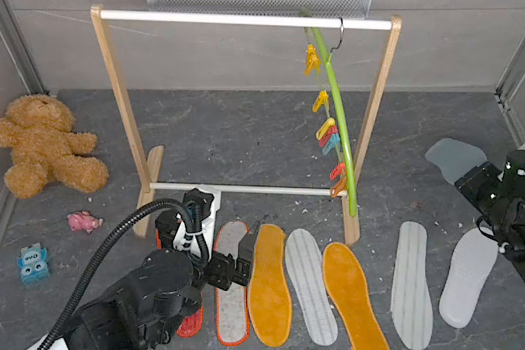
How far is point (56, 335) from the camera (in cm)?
49.9
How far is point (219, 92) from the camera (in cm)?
123.5
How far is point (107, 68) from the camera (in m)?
0.77
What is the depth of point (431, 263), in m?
0.94
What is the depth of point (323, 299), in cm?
89.3
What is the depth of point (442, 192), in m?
1.05
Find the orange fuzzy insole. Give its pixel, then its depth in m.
(346, 281), 0.914 m
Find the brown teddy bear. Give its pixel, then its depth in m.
(40, 135), 1.041 m
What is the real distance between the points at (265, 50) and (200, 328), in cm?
63.2
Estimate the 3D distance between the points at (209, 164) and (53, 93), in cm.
47.1
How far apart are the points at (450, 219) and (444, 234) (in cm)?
4.2
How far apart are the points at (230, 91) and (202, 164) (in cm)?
23.6
